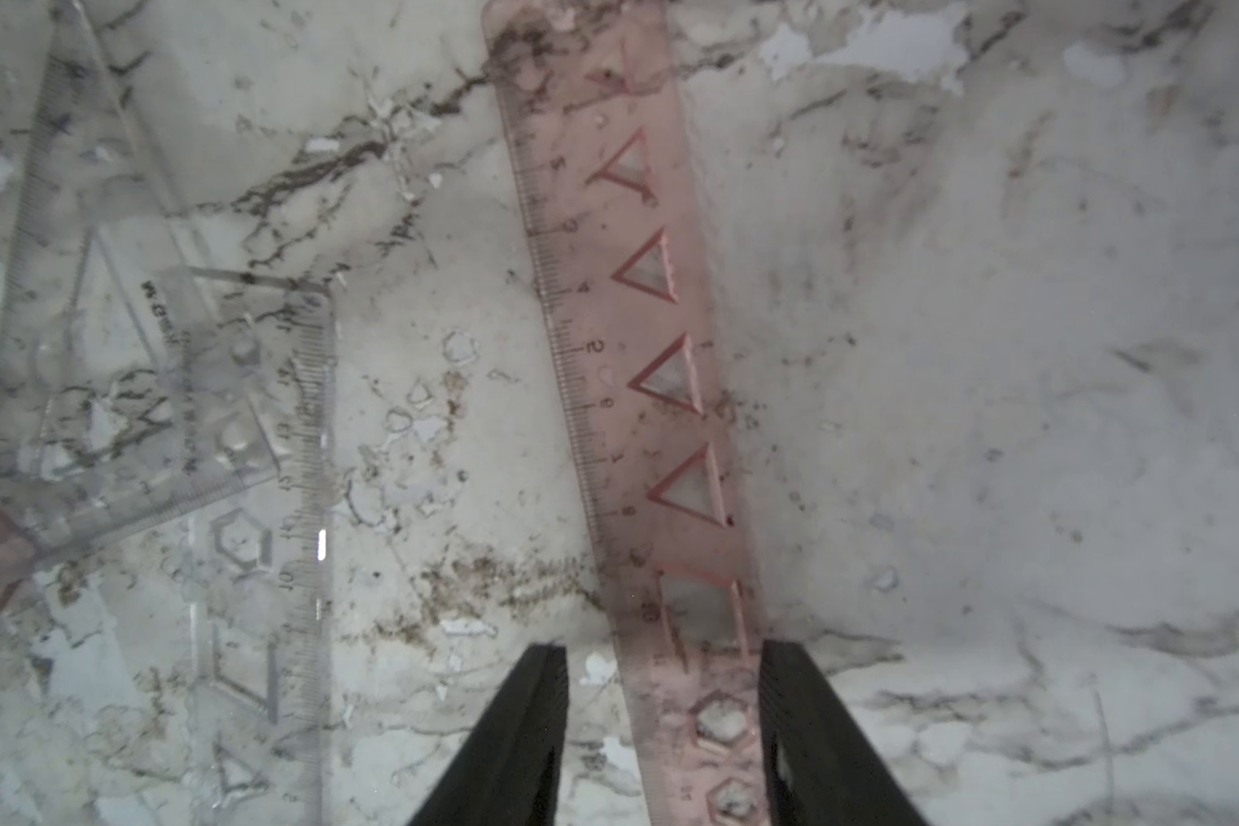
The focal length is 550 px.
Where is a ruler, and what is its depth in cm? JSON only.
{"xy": [577, 42], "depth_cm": 9.1}
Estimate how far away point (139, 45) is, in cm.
9.7
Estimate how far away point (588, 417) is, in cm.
10.3
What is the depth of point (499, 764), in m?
0.07
